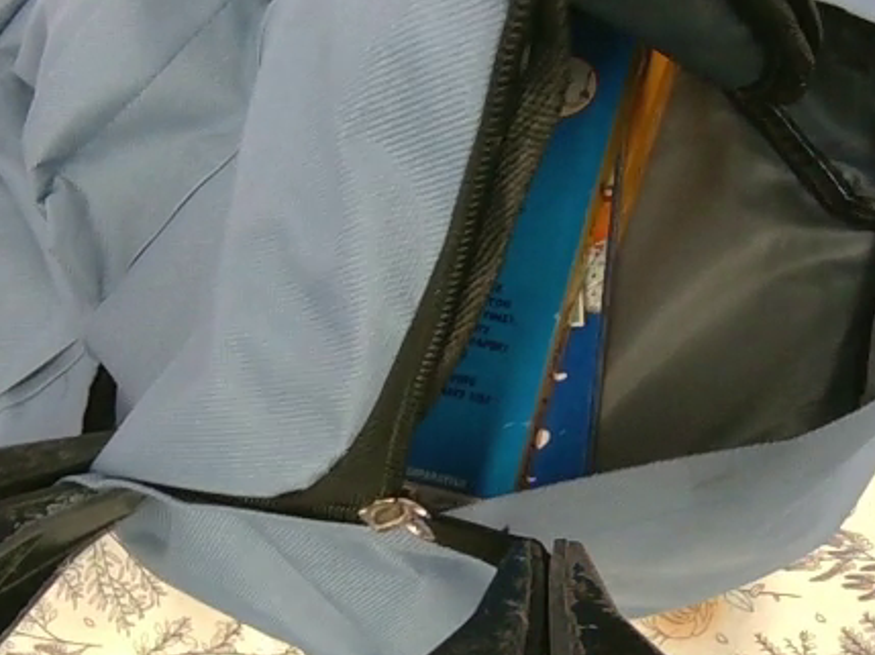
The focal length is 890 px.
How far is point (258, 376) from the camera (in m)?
0.189
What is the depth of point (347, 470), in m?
0.186
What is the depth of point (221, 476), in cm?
19.5
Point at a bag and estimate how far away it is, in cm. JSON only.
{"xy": [123, 119], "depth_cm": 27.5}
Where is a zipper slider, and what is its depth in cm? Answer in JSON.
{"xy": [386, 515], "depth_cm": 18.9}
